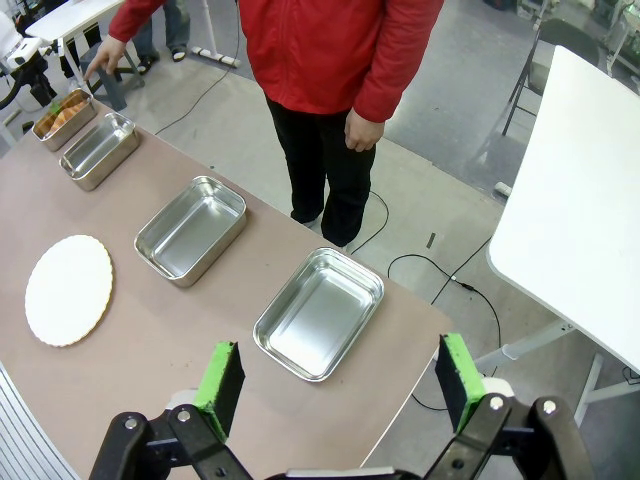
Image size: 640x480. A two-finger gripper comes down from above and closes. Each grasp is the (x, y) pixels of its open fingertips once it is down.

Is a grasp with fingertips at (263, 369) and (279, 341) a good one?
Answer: Yes

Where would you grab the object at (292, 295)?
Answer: [[281, 280], [315, 287]]

